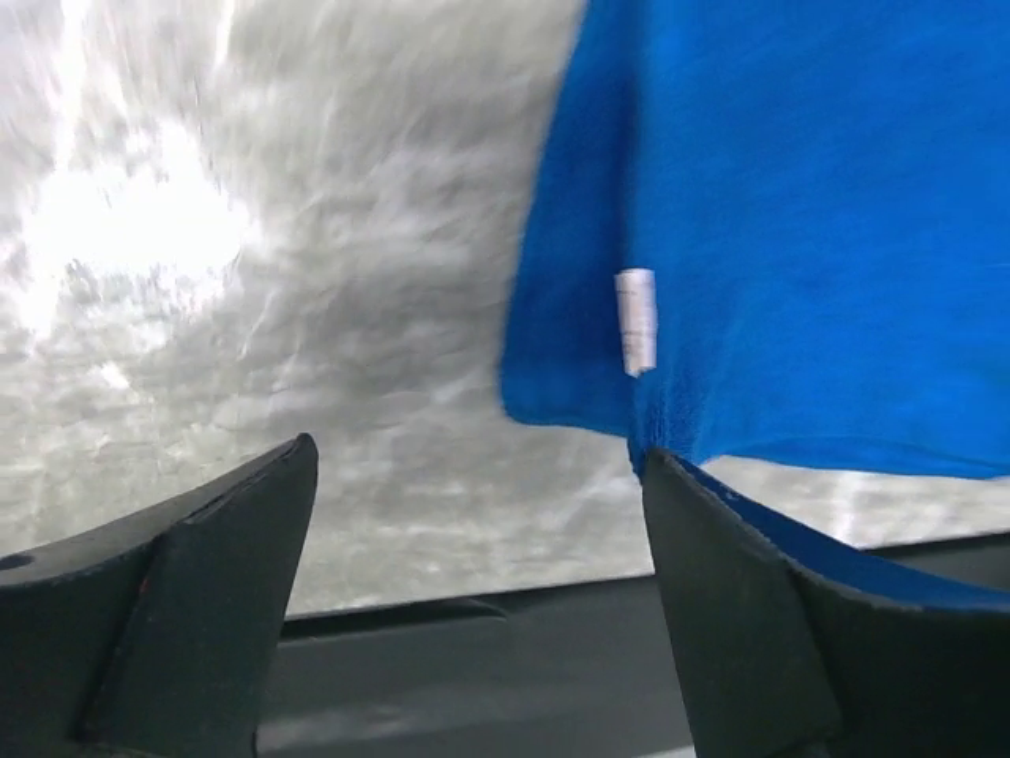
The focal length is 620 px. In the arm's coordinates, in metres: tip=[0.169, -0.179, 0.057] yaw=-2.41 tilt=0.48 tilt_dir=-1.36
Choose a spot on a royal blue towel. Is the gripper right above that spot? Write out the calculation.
Royal blue towel: at (797, 161)
Spot straight below the gripper: (442, 362)
Offset right in the image ≈ 0.111 m
Offset up in the image ≈ 0.059 m
Image right, in the arm's axes = (cos(yaw), sin(yaw)) = (cos(-2.41), sin(-2.41)) = (-0.744, -0.668)
Image up, in the arm's axes = (-sin(yaw), cos(yaw)) = (0.668, -0.744)
Move = offset right · image right + offset up · image up = 0.111 · (-0.744, -0.668) + 0.059 · (0.668, -0.744) = (-0.043, -0.118) m
Target = tip + move = (0.169, -0.179) + (-0.043, -0.118) = (0.126, -0.297) m
Distance to move = √((-0.043)² + (-0.118)²) = 0.126 m
Lined up (within 0.02 m)? 0.126 ≥ 0.02, so no
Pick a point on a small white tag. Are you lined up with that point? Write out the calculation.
Small white tag: at (636, 283)
Spot straight below the gripper: (442, 362)
Offset right in the image ≈ 0.060 m
Offset up in the image ≈ 0.024 m
Image right, in the arm's axes = (cos(yaw), sin(yaw)) = (cos(-2.41), sin(-2.41)) = (-0.744, -0.668)
Image up, in the arm's axes = (-sin(yaw), cos(yaw)) = (0.668, -0.744)
Move = offset right · image right + offset up · image up = 0.060 · (-0.744, -0.668) + 0.024 · (0.668, -0.744) = (-0.029, -0.058) m
Target = tip + move = (0.169, -0.179) + (-0.029, -0.058) = (0.140, -0.237) m
Distance to move = √((-0.029)² + (-0.058)²) = 0.065 m
Lined up (within 0.02 m)? 0.065 ≥ 0.02, so no
